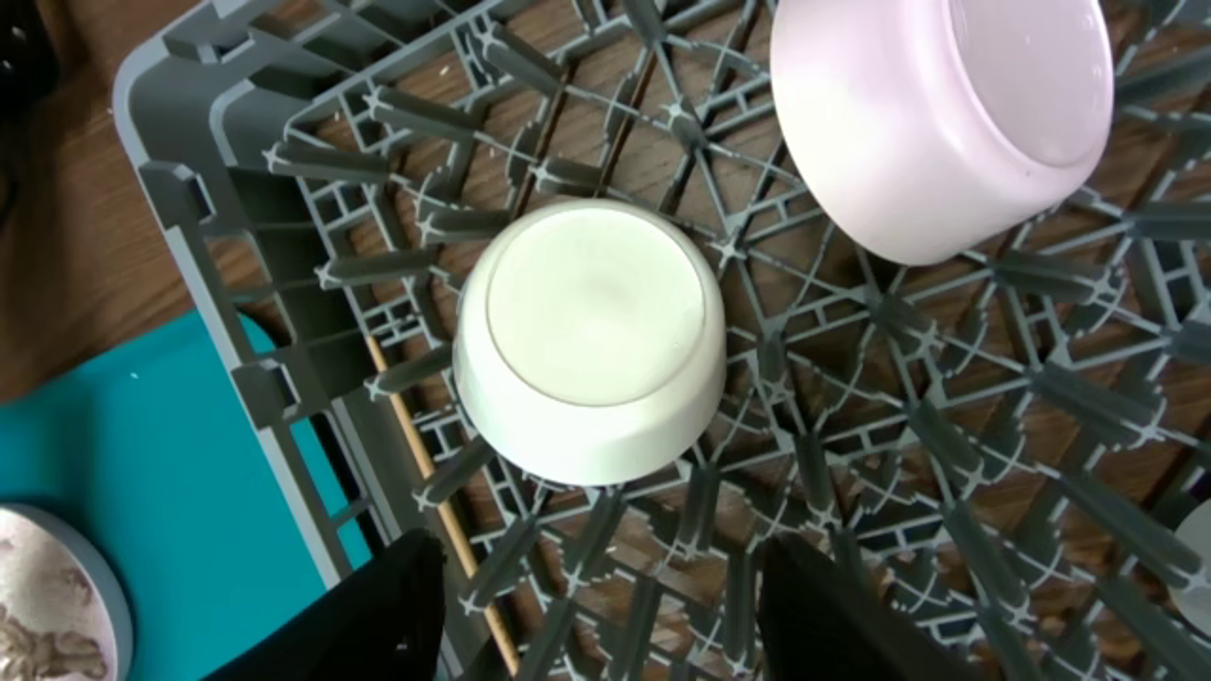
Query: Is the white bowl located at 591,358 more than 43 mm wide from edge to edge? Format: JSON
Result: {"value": true}
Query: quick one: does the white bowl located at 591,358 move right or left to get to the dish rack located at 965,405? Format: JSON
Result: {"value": "right"}
